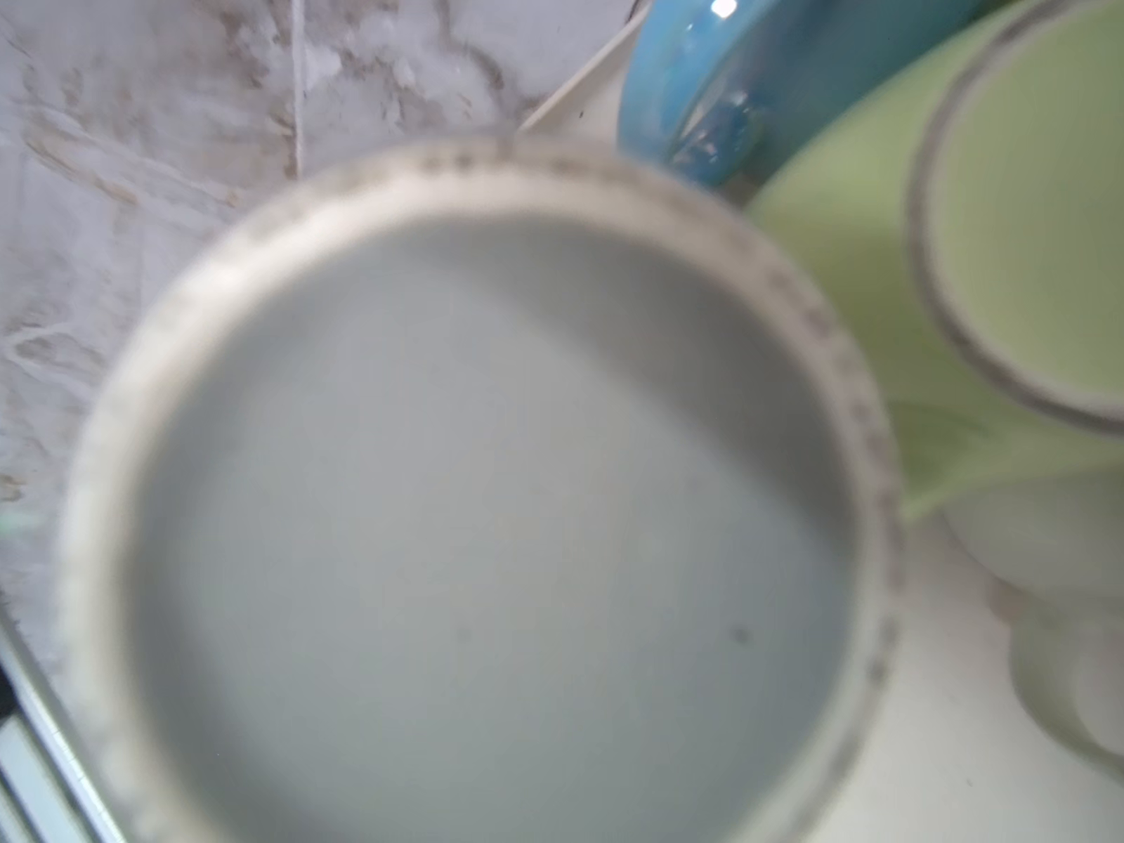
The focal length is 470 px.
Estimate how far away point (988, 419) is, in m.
0.07
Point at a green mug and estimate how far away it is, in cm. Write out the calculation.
Position in the image: (983, 215)
Opposite edges: (951, 40), (1065, 472)
Apparent size = sqrt((1065 - 951)**2 + (472 - 40)**2) = 447 px
True size ~ 6.1 cm
Depth = focal length * true size / apparent size = 470 * 6.1 / 447 = 6.4 cm
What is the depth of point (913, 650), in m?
0.15
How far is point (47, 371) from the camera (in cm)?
22.6
